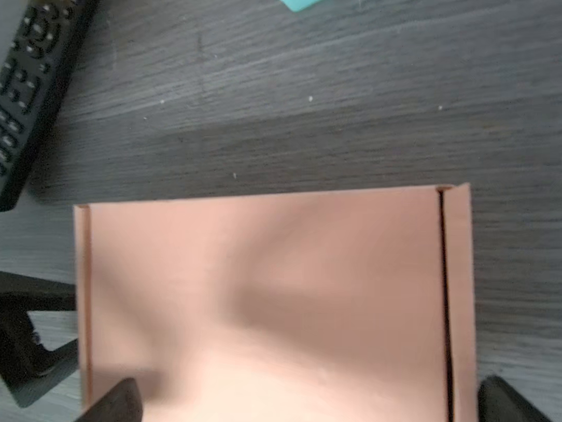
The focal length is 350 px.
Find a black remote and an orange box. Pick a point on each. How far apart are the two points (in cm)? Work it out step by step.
Black remote: at (28, 92), depth ≈ 20.3 cm
Orange box: at (280, 314), depth ≈ 11.5 cm
Offset in the image plane ≈ 18.0 cm
Depth offset = 20.3 − 11.5 = 8.8 cm
Straight-line distance = √(offset in the image plane² + depth offset²) = √(18.0² + 8.8²) = 20.0 cm
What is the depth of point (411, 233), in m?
0.10
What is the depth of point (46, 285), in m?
0.17
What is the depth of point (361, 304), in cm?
10.5
